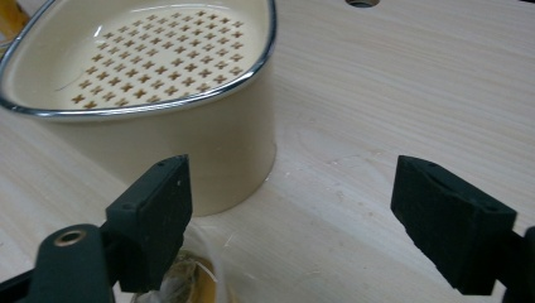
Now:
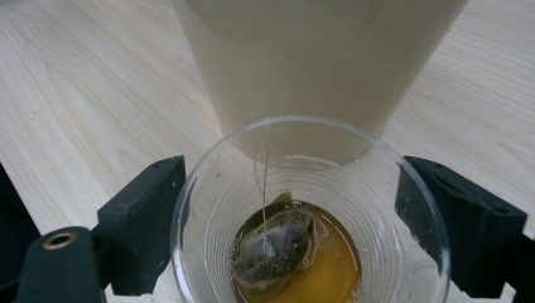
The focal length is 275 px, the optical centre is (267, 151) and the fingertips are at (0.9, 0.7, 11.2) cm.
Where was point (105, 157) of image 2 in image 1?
[34, 235]
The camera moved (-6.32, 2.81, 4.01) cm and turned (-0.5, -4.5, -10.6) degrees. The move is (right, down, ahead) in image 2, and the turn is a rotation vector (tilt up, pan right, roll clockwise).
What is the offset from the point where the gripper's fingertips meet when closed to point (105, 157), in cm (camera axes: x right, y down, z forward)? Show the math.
In image 1: (34, 235)
Lens distortion: small
Without the rotation = (34, 235) rotated by (0.5, 4.5, 10.6) degrees = (59, 188)
Disparity in x = 59 - 105 = -46 px
Pixels from centre = 59 - 267 = -208 px
Depth = (focal length · move right - pixels from centre · move ahead) / disparity = (275 · (-6.32) - (-208) · 4.01) / (-46) = (-1738 - (-834.08)) / (-46) = -903.92 / (-46) = 19.7 cm
Right of the camera = (x - centre x) · depth / focal length = (105 - 267) · 19.7 / 275 = -11.6 cm
Down from the camera = (y - centre y) · depth / focal length = (157 - 151) · 19.7 / 275 = 0.4 cm
Offset = (right, down, depth) - fingertips = (-11.6, 0.4, 19.7) - (0.9, 0.7, 11.2) = (-12.5, -0.3, 8.5) cm
Between the fingers? no
